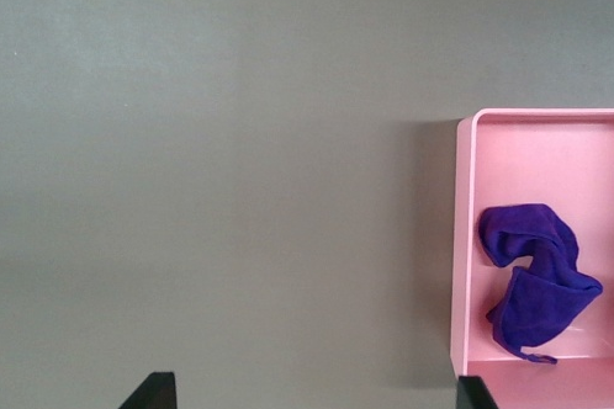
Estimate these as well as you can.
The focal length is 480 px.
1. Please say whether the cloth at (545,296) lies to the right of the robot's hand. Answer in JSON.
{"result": true}
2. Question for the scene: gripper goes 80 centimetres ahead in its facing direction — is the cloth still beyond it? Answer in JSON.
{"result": false}
